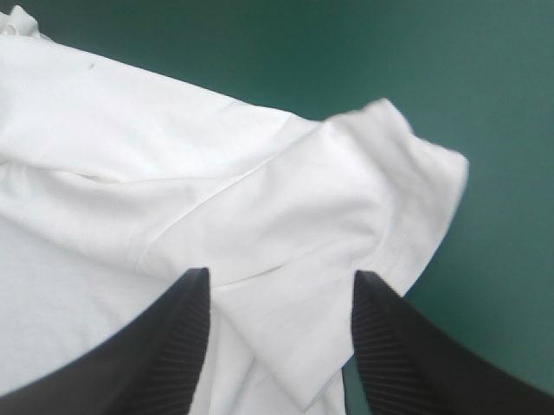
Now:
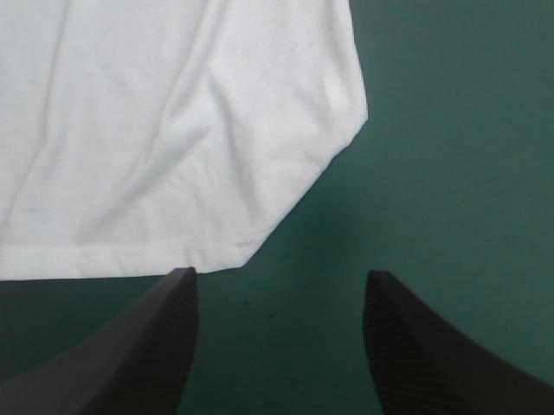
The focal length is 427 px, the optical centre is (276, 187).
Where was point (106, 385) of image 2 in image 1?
on the gripper
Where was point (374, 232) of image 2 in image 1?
out of view
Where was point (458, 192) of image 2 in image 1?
out of view
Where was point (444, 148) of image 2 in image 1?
out of view
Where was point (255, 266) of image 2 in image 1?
out of view
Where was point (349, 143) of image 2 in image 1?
out of view
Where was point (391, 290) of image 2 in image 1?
on the gripper
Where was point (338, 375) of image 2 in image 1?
out of view
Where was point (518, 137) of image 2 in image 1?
out of view
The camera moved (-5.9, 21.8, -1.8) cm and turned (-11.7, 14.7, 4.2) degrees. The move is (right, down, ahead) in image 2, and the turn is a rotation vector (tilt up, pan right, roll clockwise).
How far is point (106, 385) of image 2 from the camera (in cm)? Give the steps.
Same point in image 1: it moves with the camera, so can't triangulate
Depth: about 6.6 cm
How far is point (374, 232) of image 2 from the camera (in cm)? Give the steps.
Same point in image 1: out of view, so can't triangulate
Depth: about 27.9 cm
